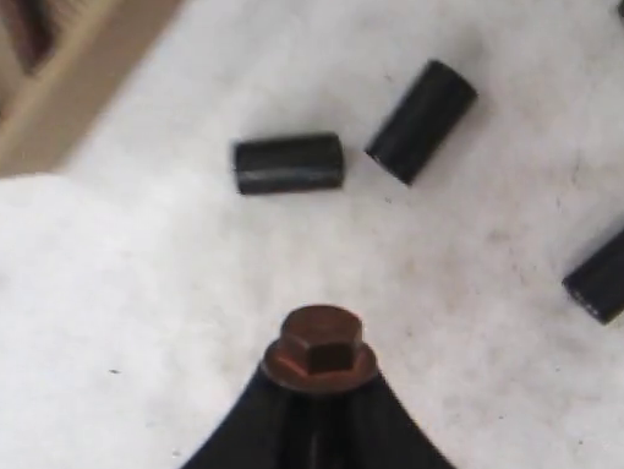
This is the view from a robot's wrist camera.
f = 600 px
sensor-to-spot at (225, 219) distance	0.194 m
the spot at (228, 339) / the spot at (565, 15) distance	0.140 m
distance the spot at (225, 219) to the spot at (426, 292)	0.067 m
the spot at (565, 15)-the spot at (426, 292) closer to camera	The spot at (565, 15)
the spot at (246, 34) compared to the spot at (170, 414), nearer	The spot at (246, 34)
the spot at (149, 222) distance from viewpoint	0.198 m
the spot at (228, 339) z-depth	0.203 m
